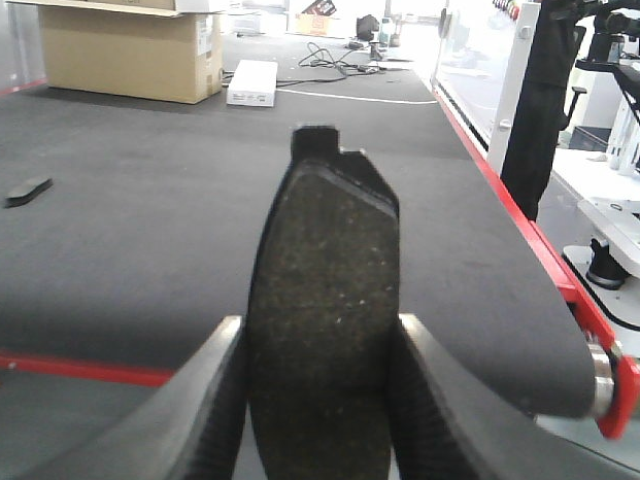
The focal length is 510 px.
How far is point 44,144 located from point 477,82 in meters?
1.11

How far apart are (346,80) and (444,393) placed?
6.820 feet

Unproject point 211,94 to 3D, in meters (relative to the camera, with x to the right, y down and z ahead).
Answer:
(-0.339, -0.458, 1.586)

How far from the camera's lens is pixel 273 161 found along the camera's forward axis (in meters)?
1.07

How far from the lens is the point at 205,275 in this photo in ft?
2.13

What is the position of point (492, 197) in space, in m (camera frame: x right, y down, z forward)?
(0.328, -0.082, 0.973)

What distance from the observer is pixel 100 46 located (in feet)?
4.66

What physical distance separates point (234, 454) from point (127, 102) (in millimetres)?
1475

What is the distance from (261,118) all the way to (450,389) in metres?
1.36

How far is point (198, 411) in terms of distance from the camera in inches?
3.31

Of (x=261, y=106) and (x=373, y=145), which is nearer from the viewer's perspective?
(x=373, y=145)

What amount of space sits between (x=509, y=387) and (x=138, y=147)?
2.814ft

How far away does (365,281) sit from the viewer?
116 millimetres

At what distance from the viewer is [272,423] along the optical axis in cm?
12.0

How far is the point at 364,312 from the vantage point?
0.383 ft

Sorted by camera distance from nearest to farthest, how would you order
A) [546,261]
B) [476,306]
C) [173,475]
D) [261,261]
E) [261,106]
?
1. [173,475]
2. [261,261]
3. [476,306]
4. [546,261]
5. [261,106]

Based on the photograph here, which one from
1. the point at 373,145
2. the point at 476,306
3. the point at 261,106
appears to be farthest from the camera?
the point at 261,106

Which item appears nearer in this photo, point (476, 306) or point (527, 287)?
point (476, 306)

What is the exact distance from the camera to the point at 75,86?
1482mm

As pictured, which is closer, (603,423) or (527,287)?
(603,423)

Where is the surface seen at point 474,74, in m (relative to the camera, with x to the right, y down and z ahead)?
(0.452, -0.485, 1.487)

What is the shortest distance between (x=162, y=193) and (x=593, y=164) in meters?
2.06

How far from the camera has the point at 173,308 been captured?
59.6 cm
